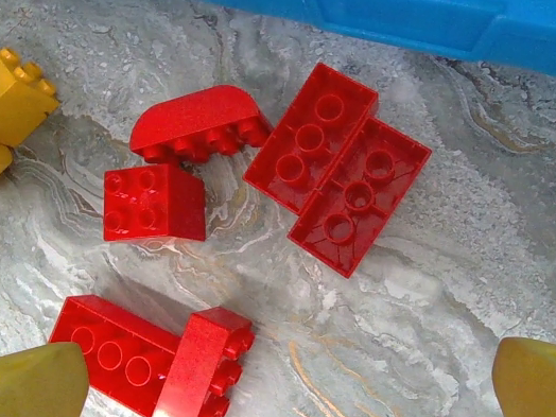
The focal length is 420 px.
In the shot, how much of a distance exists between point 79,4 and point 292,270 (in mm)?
207

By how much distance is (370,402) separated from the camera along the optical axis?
0.598 feet

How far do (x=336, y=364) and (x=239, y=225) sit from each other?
0.08 m

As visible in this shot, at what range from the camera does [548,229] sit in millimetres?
175

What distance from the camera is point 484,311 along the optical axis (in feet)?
0.58

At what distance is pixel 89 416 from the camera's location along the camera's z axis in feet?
0.70

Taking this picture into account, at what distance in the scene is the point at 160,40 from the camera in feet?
0.77

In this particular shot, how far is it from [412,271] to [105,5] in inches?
9.06

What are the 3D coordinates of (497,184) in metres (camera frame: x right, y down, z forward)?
(0.098, -0.011, 0.183)

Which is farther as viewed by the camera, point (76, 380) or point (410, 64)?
point (410, 64)

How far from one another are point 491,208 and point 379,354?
0.270ft

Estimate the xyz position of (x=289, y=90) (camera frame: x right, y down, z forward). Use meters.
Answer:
(0.006, -0.061, 0.212)

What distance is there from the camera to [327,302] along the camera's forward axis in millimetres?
193

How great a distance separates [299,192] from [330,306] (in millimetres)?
55

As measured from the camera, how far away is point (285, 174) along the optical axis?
18.7 centimetres

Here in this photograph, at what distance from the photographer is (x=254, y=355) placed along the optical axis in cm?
19.7

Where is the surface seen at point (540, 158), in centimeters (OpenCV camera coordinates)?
(11.7, -2.2, 18.0)

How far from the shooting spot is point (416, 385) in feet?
0.59

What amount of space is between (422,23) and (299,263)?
0.12 metres

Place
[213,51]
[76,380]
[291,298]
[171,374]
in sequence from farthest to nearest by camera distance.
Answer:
[213,51] → [291,298] → [171,374] → [76,380]

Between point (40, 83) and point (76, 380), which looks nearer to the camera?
point (76, 380)

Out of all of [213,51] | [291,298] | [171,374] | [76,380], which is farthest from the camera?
[213,51]

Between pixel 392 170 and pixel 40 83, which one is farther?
pixel 40 83
